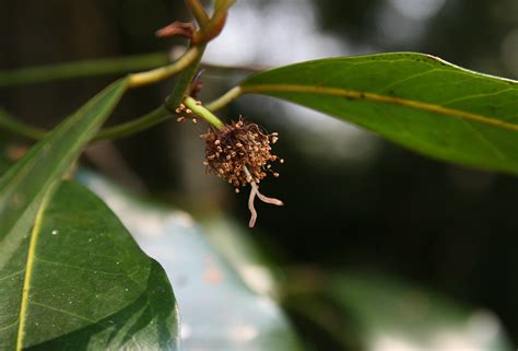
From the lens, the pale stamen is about 18.5 cm away.
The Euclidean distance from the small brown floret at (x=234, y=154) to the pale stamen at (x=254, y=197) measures 1.2 cm.
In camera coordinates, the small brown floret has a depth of 19.4 cm.
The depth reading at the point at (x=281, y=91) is 21.2 cm.
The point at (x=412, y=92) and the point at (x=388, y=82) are 0.6 cm apart.
